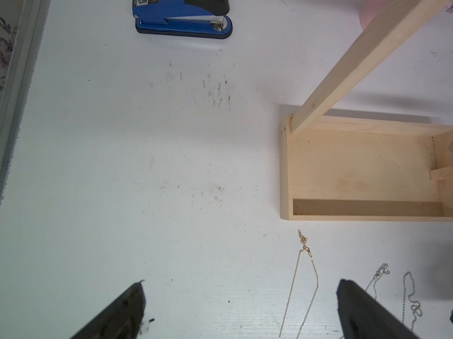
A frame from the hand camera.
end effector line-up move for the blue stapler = 97 millimeters left and 157 millimeters up
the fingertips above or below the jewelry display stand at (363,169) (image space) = below
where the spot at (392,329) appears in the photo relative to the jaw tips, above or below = below
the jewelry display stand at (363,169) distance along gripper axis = 253 millimeters
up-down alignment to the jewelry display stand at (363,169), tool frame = 57 millimeters down
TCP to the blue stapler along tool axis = 343 millimeters
